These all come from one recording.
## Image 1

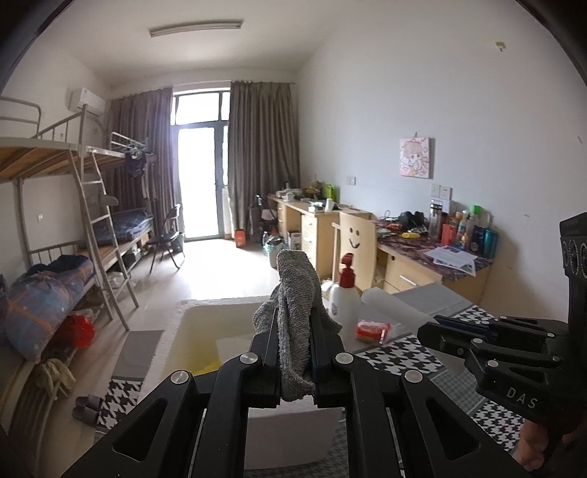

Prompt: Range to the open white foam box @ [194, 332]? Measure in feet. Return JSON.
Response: {"estimate_ft": 0.9}

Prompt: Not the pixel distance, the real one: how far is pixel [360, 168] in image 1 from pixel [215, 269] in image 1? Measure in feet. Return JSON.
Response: {"estimate_ft": 6.5}

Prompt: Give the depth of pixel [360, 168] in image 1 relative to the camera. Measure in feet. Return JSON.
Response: {"estimate_ft": 6.8}

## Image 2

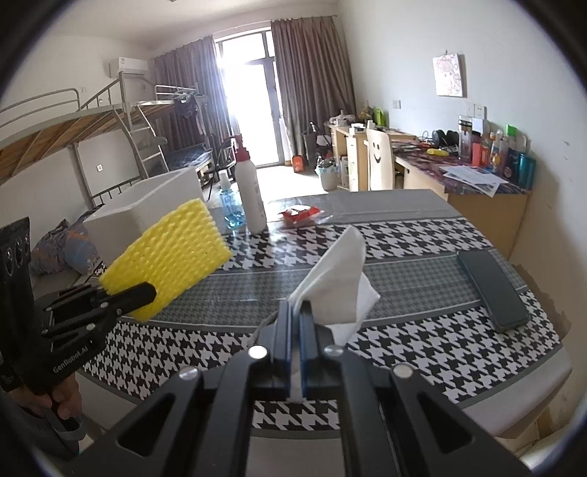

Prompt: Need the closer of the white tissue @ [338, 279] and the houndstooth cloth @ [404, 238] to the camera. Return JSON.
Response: {"estimate": "white tissue"}

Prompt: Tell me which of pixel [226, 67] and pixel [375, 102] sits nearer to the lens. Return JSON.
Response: {"estimate": "pixel [375, 102]"}

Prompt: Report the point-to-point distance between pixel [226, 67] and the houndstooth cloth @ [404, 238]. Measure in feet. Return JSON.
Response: {"estimate_ft": 13.7}

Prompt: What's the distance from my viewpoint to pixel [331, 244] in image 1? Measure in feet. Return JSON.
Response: {"estimate_ft": 6.4}

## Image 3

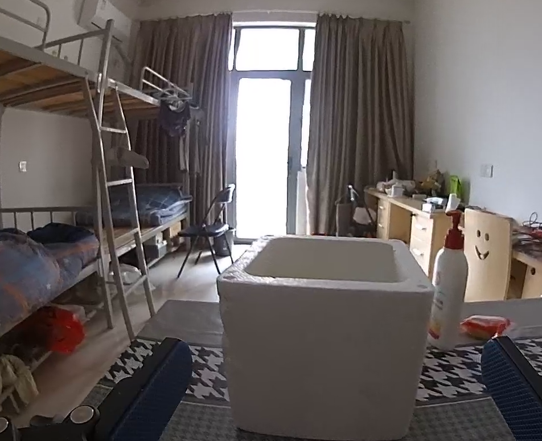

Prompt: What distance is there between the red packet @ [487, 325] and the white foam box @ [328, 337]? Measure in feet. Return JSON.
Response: {"estimate_ft": 1.1}

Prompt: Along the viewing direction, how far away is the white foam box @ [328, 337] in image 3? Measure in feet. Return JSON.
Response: {"estimate_ft": 0.9}

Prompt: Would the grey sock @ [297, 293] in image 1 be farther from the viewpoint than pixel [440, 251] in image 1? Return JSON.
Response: {"estimate": false}

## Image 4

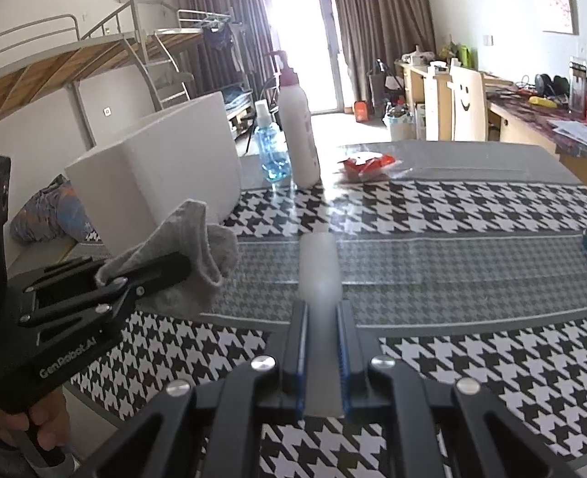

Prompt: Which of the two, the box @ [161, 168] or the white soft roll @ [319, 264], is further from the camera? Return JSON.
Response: {"estimate": "box"}

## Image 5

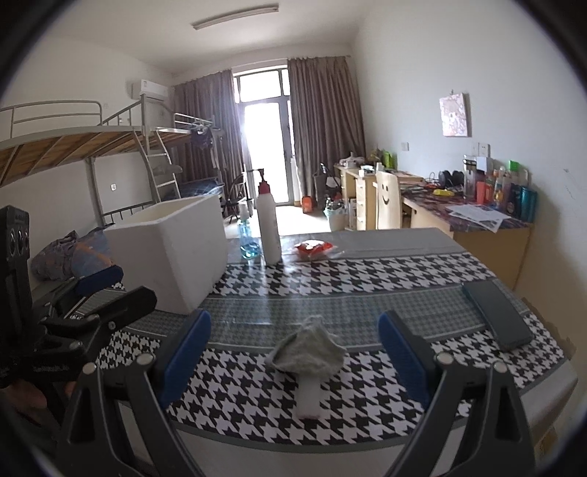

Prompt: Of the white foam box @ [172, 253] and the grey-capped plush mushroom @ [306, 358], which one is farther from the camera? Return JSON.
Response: {"estimate": "white foam box"}

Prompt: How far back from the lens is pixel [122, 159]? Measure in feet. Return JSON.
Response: {"estimate_ft": 7.3}

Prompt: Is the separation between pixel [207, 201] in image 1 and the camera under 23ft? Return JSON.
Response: {"estimate": true}

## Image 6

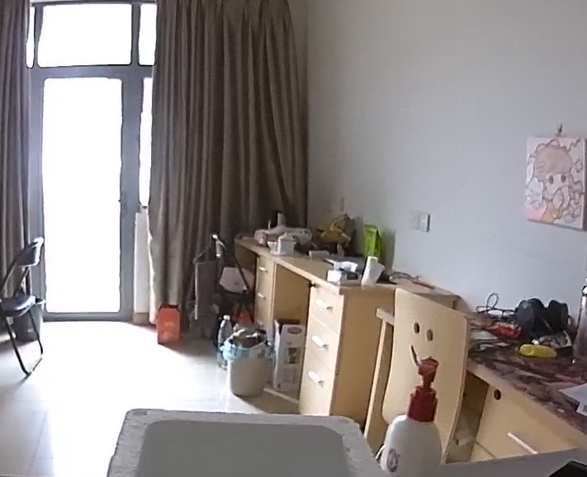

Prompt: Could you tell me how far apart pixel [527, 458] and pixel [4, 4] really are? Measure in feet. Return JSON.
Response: {"estimate_ft": 13.6}

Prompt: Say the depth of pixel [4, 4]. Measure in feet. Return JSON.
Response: {"estimate_ft": 10.5}

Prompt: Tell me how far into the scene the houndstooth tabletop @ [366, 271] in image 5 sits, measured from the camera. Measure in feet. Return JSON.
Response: {"estimate_ft": 1.3}

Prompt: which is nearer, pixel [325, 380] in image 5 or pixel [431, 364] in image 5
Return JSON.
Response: {"estimate": "pixel [431, 364] in image 5"}

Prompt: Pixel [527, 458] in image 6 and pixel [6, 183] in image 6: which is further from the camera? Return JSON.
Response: {"estimate": "pixel [6, 183] in image 6"}

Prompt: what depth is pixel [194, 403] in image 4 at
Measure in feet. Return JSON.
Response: {"estimate_ft": 0.2}

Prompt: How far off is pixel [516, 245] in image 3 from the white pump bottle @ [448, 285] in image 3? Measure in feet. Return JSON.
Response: {"estimate_ft": 3.0}

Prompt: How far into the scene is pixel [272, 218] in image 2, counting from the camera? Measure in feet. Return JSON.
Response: {"estimate_ft": 1.6}

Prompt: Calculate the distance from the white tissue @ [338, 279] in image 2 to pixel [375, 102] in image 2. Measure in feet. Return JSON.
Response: {"estimate_ft": 9.8}

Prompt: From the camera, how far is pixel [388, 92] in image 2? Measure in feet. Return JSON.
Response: {"estimate_ft": 5.9}

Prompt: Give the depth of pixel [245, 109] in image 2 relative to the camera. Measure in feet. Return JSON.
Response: {"estimate_ft": 10.8}

